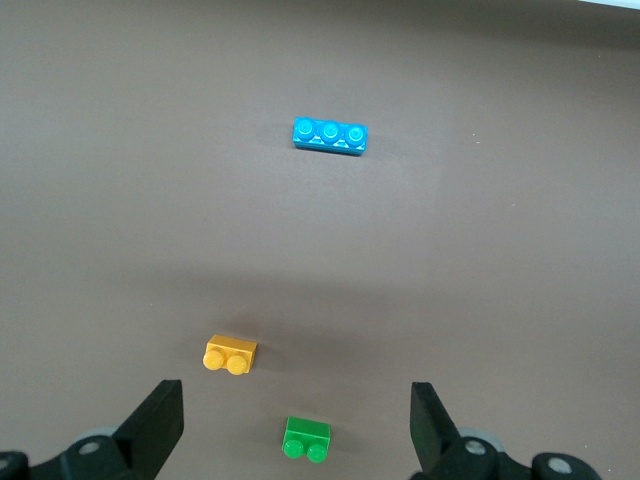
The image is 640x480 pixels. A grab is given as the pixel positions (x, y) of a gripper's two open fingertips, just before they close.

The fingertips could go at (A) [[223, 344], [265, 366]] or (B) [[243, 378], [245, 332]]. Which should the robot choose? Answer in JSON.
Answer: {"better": "B", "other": "finger_hits_object"}

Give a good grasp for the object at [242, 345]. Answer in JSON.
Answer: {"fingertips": [[228, 327], [234, 379]]}

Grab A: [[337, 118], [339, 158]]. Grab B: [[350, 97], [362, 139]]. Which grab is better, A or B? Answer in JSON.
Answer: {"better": "A", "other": "finger_hits_object"}

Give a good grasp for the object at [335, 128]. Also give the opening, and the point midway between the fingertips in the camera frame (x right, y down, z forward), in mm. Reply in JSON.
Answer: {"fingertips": [[327, 157], [332, 117]], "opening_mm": 53, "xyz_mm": [9, -142, 514]}

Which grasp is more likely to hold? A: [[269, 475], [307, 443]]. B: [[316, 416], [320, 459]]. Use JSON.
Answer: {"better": "B", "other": "finger_hits_object"}

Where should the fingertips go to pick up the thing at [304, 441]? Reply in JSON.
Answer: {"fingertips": [[305, 462], [315, 413]]}

